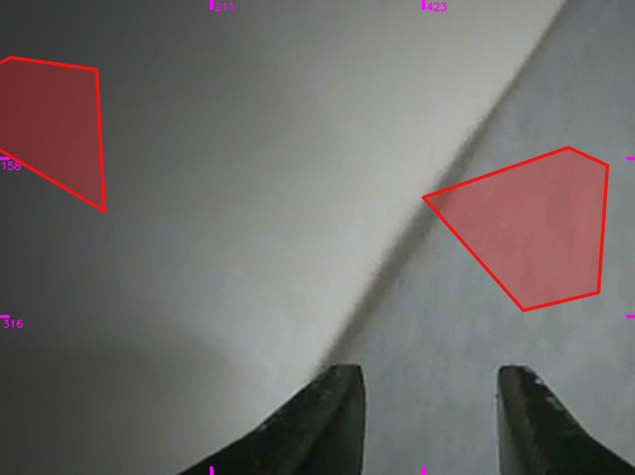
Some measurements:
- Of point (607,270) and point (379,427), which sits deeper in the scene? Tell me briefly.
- Point (607,270).
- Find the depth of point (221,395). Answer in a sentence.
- It's about 8.4 in away.
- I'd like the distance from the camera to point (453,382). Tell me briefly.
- 9.5 in from the camera.
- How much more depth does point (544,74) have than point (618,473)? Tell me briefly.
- Around 6.8 in, I think.
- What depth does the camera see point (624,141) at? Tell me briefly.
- 10.8 in.
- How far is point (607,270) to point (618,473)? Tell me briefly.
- 7.4 in
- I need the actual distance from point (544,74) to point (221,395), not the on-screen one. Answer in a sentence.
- It's about 5.4 in.
